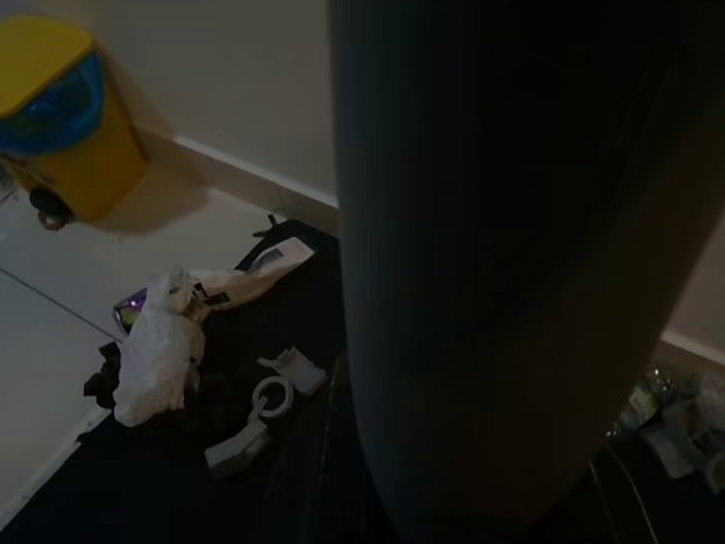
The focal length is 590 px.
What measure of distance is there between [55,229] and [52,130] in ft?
0.536

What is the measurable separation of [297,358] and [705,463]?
436 mm

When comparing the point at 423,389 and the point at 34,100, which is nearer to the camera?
the point at 423,389

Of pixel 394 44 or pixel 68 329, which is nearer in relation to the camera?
pixel 394 44

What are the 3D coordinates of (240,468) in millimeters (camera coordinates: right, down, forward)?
(-125, 202, 594)

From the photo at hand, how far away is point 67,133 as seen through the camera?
771mm

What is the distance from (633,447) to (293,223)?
1.646ft

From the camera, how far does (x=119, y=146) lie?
842mm

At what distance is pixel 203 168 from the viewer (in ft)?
2.775

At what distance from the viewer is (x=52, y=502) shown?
612mm

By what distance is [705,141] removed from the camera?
0.136 ft

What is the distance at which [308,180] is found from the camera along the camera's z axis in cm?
73.1

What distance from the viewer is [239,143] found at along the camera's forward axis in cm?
76.2

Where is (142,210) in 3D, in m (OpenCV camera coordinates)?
(-0.317, -0.088, 0.862)

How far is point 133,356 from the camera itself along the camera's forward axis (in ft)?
1.965

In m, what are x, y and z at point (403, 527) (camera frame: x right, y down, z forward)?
(0.005, 0.029, 0.064)

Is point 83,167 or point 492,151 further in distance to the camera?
point 83,167

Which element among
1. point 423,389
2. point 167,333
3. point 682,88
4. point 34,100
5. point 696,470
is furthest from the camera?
point 34,100

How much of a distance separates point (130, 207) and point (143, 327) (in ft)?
1.036

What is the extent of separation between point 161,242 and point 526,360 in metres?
0.822

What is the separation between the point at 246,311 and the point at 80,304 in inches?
9.29

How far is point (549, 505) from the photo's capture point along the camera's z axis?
0.064m

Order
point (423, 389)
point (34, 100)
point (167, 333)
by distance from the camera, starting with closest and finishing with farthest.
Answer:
point (423, 389) → point (167, 333) → point (34, 100)
